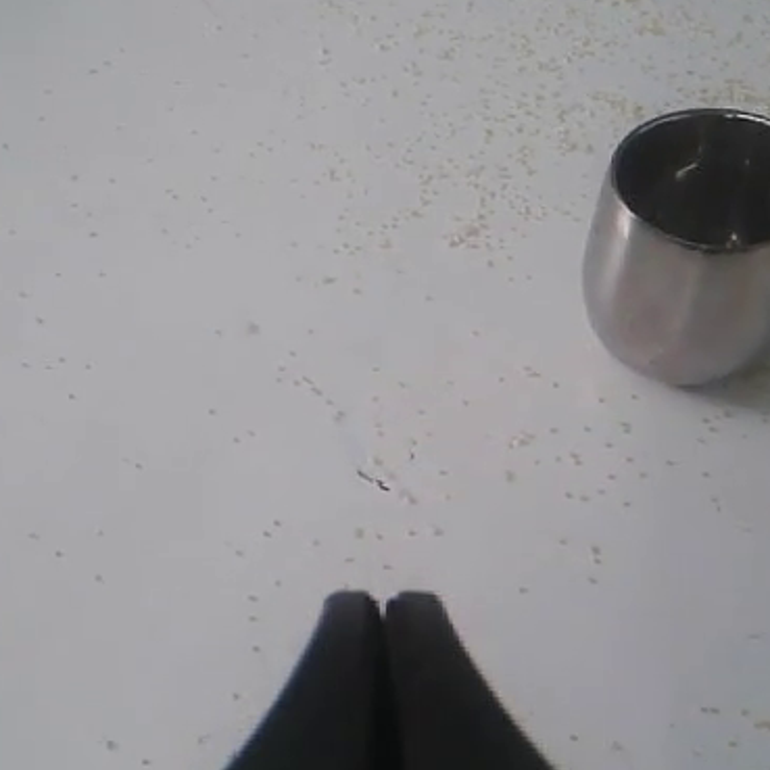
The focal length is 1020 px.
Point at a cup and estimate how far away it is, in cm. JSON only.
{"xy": [714, 195], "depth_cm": 35.9}
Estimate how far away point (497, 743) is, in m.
0.08
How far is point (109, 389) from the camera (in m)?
0.39
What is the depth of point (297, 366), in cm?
39.1
